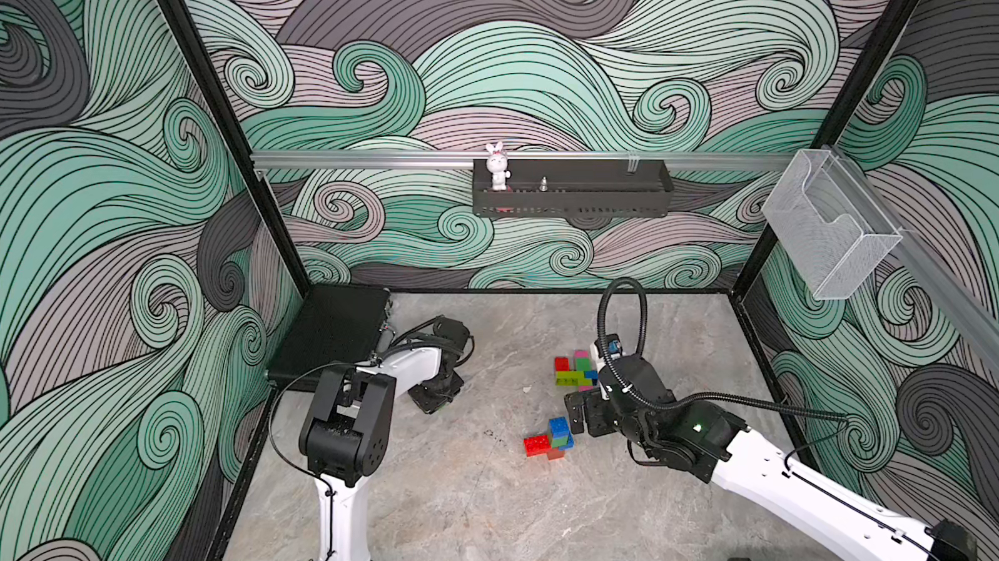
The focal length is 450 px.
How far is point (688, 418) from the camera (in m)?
0.536
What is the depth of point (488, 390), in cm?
103.5
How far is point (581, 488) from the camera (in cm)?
89.0
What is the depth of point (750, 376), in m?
1.061
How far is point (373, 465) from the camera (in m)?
0.559
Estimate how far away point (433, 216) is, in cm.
111.0
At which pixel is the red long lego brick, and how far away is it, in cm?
(537, 445), 88.6 cm
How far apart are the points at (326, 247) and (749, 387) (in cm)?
108.7
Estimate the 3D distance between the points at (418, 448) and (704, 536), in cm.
57.1
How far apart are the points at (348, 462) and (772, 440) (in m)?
0.486
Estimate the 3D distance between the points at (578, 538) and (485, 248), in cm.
71.5
